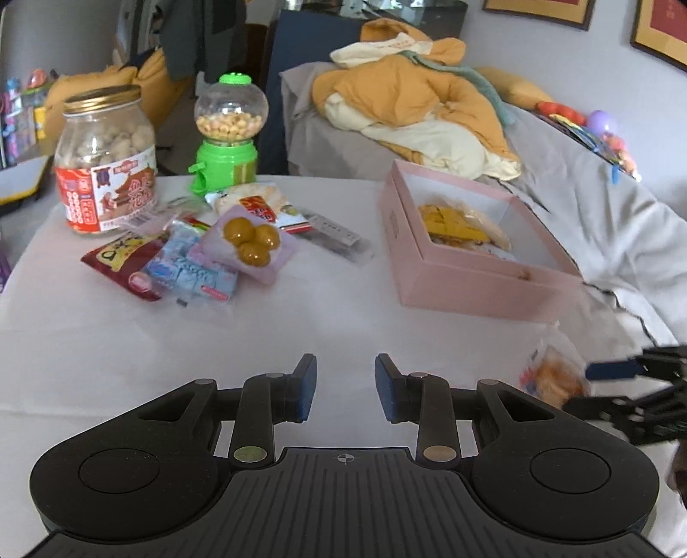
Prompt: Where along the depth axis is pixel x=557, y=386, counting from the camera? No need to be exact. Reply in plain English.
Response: It's about 0.22m away.

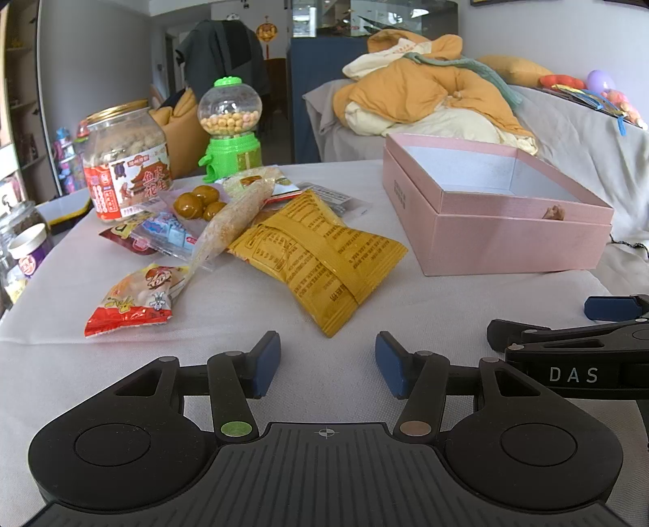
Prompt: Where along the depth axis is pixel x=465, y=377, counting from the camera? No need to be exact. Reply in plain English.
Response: It's about 0.09m away.

